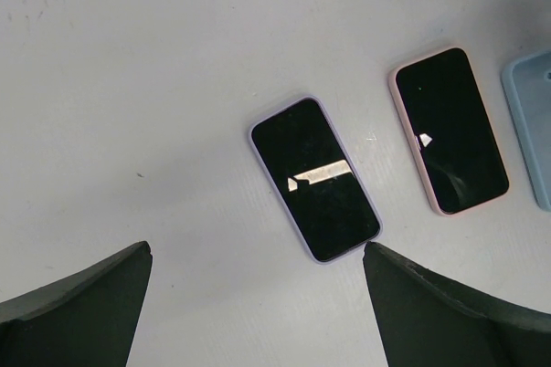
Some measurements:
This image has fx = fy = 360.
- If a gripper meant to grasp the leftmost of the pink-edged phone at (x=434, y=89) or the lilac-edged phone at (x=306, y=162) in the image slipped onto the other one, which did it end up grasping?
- The pink-edged phone
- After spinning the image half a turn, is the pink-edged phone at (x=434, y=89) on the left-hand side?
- Yes
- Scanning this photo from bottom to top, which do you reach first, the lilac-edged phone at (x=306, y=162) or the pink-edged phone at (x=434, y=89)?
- The lilac-edged phone
